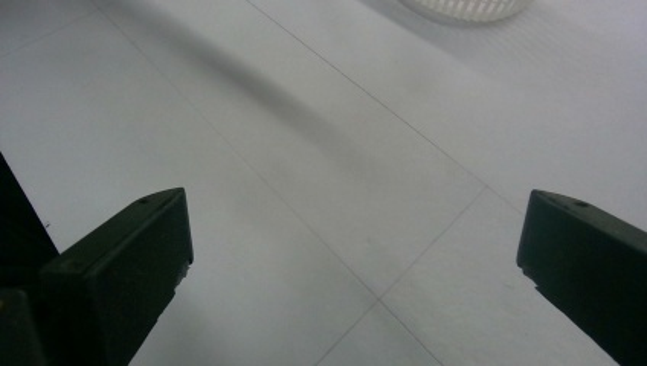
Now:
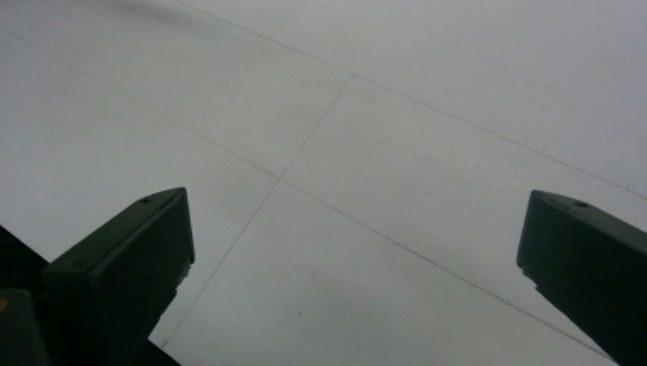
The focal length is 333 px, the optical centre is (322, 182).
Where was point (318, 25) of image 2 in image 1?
[452, 109]
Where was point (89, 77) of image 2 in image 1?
[188, 103]
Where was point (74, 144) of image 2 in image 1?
[155, 180]
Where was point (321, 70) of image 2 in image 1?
[447, 168]
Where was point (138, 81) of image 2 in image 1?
[238, 123]
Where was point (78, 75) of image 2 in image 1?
[178, 99]
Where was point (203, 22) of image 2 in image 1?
[323, 71]
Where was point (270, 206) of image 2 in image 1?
[360, 331]
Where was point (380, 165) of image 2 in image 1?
[503, 316]
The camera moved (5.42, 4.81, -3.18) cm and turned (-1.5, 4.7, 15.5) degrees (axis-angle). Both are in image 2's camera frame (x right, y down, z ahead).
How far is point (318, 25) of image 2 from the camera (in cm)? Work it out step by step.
In image 1: (452, 109)
Lens distortion: small
With the camera's turn undone = (452, 109) rotated by (1.5, -4.7, -15.5) degrees = (398, 74)
Disparity in x = 398 - 318 = 80 px
Pixels from centre = 398 - 322 = 76 px
Depth = (focal length * move right - pixels from centre * move ahead) / disparity = (333 * 5.42 - 76 * (-3.18)) / 80 = (1804.86 - (-241.68)) / 80 = 2046.54 / 80 = 25.6 cm
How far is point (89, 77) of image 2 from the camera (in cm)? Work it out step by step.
In image 1: (188, 103)
Lens distortion: small
With the camera's turn undone = (188, 103) rotated by (1.5, -4.7, -15.5) degrees = (136, 135)
Disparity in y = 135 - 77 = 58 px
Pixels from centre = 135 - 182 = -47 px
Depth = (focal length * move down - pixels from centre * move ahead) / disparity = (333 * 4.81 - (-47) * (-3.18)) / 58 = (1601.73 - 149.46) / 58 = 1452.27 / 58 = 25.0 cm
